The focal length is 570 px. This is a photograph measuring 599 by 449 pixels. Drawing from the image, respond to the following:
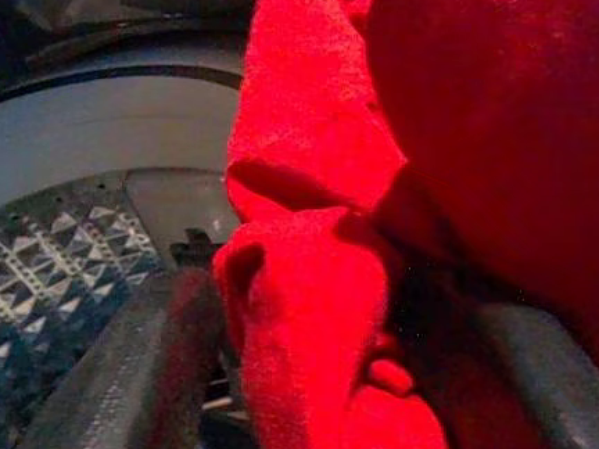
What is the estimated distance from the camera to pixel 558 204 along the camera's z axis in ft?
0.223

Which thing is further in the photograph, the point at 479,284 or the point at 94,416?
the point at 479,284

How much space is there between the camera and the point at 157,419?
0.206ft

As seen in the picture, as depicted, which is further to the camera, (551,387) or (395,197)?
(395,197)

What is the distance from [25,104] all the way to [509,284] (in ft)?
1.257

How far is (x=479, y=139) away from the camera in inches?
2.69

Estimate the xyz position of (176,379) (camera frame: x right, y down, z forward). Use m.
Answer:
(-0.015, 0.019, 0.069)

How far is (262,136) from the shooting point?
0.102 m

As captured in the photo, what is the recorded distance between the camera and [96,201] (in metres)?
0.493

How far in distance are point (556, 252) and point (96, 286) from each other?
19.27 inches

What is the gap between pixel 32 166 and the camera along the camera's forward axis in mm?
431

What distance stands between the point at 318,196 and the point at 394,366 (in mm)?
30

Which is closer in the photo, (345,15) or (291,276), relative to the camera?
(291,276)

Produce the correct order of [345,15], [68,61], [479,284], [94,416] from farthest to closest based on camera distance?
[68,61] → [345,15] → [479,284] → [94,416]

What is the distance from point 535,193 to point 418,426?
33mm

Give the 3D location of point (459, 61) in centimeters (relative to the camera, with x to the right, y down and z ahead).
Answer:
(1.8, -1.9, 6.5)

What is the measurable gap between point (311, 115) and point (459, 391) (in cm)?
5.3

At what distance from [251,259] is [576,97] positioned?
1.79 inches

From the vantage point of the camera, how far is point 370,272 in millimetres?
79

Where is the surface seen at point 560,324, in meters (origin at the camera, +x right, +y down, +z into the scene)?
(0.037, 0.014, 0.081)

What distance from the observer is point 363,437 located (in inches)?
2.70

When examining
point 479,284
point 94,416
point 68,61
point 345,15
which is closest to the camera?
point 94,416

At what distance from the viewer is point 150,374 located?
0.066 m
